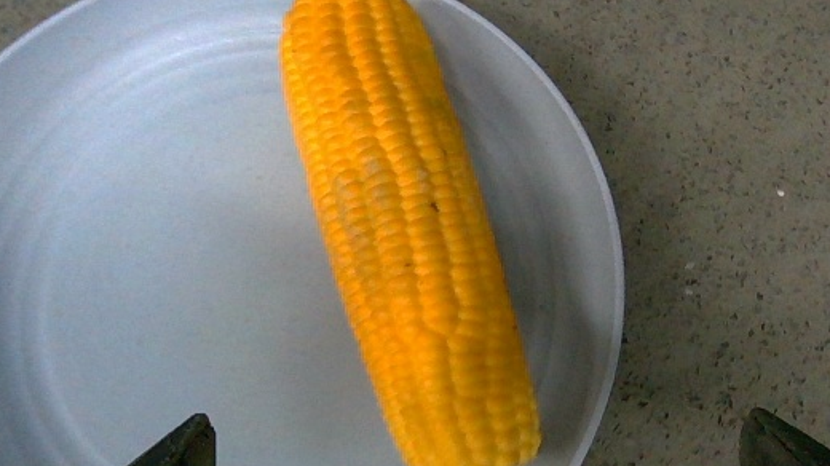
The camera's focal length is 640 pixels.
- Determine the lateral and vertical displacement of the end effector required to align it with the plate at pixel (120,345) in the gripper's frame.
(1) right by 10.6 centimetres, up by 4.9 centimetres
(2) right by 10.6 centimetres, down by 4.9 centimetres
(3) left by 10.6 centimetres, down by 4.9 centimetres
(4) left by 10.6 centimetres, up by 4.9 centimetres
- 3
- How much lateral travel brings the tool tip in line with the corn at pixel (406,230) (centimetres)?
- left by 1.3 centimetres
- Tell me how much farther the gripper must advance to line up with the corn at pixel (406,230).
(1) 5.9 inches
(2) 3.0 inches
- 2
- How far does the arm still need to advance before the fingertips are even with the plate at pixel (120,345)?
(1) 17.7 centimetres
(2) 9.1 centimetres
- 2
